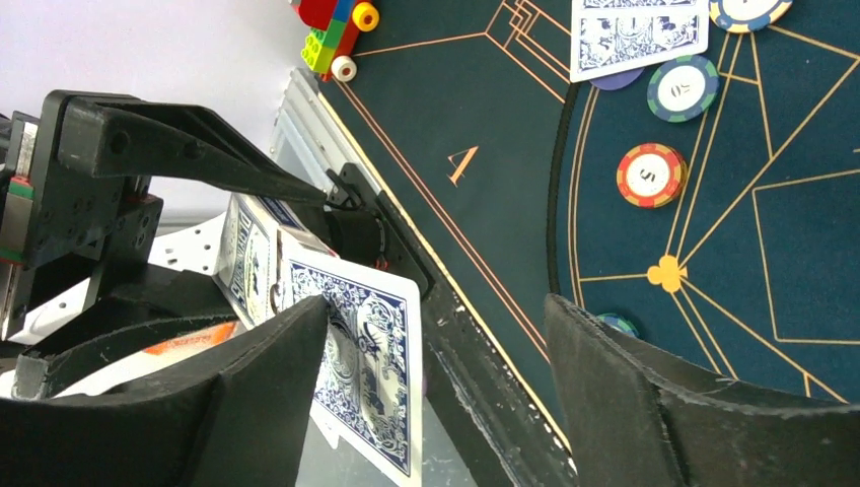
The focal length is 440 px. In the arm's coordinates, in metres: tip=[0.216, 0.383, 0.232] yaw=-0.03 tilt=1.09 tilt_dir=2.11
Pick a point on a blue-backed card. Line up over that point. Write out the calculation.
Blue-backed card: at (368, 383)
Going straight down, the gripper lands at: (432, 327)
Gap right in the picture ≈ -0.003 m
Gap up in the picture ≈ -0.014 m
Picture right, in the arm's axes = (cos(yaw), sin(yaw)) = (cos(-0.03), sin(-0.03)) = (1.000, -0.030)
Picture up, in the arm's axes = (-sin(yaw), cos(yaw)) = (0.030, 1.000)
Move = gap right × picture right + gap up × picture up = -0.003 × (1.000, -0.030) + (-0.014) × (0.030, 1.000) = (-0.003, -0.014) m
New position = tip + move = (0.216, 0.383) + (-0.003, -0.014) = (0.213, 0.369) m
Length of the move = √((-0.003)² + (-0.014)²) = 0.014 m
Already lined up (within 0.02 m)? 0.014 < 0.02, so yes
